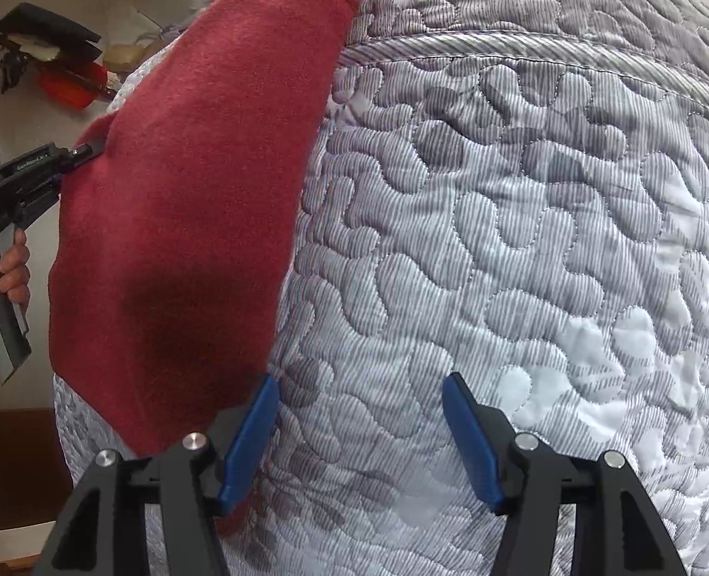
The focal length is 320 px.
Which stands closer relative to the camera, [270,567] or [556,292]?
[556,292]

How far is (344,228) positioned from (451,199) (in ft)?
0.163

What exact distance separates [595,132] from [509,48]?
0.051 meters

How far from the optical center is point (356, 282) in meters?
0.137

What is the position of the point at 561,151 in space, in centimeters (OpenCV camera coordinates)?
(7.8, -5.3, 9.6)

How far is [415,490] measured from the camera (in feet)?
0.365

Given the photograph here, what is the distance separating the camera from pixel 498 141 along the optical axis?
0.360 ft

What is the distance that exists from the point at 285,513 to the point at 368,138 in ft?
0.626

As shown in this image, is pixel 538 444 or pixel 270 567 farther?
pixel 270 567

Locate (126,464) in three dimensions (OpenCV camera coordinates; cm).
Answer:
(-6.6, 4.9, 6.4)

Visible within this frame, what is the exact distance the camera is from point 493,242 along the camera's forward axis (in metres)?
0.111

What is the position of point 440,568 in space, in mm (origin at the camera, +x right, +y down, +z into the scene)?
(38, 127, 100)

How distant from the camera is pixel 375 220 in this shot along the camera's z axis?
0.135m

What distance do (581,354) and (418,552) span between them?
4.32 inches

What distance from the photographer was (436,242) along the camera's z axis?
0.398 feet

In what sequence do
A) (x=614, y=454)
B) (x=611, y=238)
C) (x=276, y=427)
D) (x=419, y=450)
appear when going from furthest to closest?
(x=276, y=427) > (x=419, y=450) > (x=611, y=238) > (x=614, y=454)

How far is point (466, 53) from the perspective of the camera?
10.8 centimetres

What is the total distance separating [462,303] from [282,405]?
9.5 centimetres

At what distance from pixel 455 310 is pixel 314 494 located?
4.23 inches

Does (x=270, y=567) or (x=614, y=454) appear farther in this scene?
(x=270, y=567)

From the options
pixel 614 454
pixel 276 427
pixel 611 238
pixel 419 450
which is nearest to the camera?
pixel 614 454

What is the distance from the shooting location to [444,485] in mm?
107

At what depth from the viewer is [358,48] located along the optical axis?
134 mm
